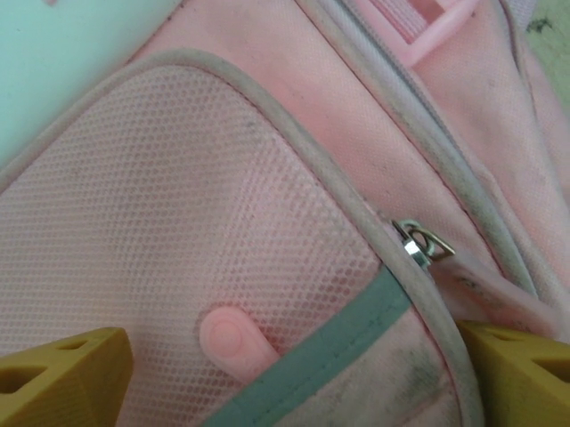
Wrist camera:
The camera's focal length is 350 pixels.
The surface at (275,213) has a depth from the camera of 8.0 cm.
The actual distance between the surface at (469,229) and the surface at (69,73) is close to 12.5 cm.
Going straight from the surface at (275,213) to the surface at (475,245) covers 5.2 cm.
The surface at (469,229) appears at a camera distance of 8.8 cm.
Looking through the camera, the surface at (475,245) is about 8.8 cm away.
